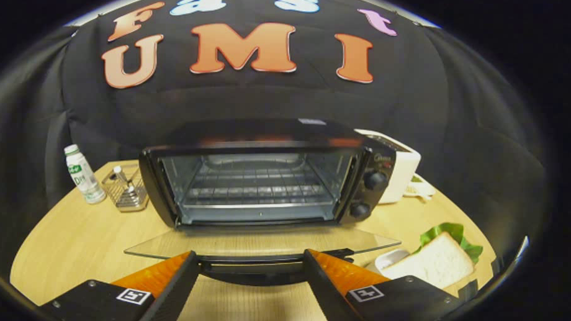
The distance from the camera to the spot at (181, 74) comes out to 59.2 cm.
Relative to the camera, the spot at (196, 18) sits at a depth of 50.2 cm.
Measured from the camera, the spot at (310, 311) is 18.8 cm away.
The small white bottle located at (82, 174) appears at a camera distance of 28.6 cm.
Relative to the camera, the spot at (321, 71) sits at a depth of 64.0 cm.
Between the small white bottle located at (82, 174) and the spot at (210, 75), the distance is 50.9 cm.
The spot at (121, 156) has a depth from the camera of 68.8 cm.
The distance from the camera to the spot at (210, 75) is 61.0 cm.
